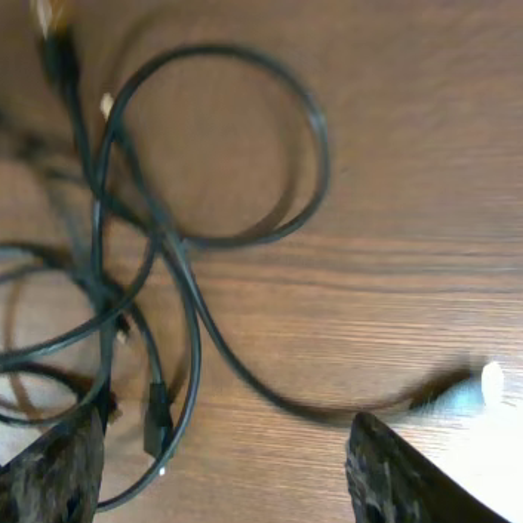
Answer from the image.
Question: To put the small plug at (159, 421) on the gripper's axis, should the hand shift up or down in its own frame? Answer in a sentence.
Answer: In gripper coordinates, pointing straight at the small plug at (159, 421) requires the gripper to move down.

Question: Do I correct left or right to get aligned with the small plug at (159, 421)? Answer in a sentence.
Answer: Relative to the gripper, the small plug at (159, 421) is on the left.

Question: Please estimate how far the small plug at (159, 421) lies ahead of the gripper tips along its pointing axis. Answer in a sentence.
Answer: Along where the gripper points, the separation between its tips and the small plug at (159, 421) is 15.2 cm.

